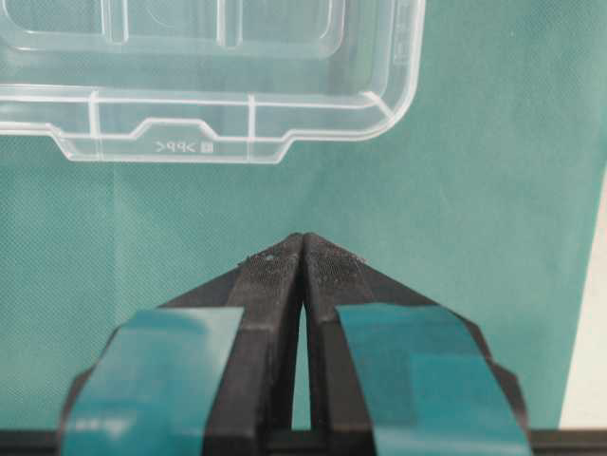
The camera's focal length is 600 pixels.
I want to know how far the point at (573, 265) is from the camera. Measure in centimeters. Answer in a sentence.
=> The camera sees the point at (573, 265) at a depth of 30.2 cm.
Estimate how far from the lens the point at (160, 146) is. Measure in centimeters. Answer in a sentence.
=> In camera coordinates, the point at (160, 146) has a depth of 24.4 cm.
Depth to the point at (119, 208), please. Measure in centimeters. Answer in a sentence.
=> Measured from the camera, the point at (119, 208) is 26.4 cm away.
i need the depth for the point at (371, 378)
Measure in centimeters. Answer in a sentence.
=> Relative to the camera, the point at (371, 378) sits at a depth of 7.4 cm.
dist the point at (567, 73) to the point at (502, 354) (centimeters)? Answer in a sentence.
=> The 3D distance between the point at (567, 73) and the point at (502, 354) comes to 14.3 cm.
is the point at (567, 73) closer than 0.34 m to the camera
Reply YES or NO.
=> YES.
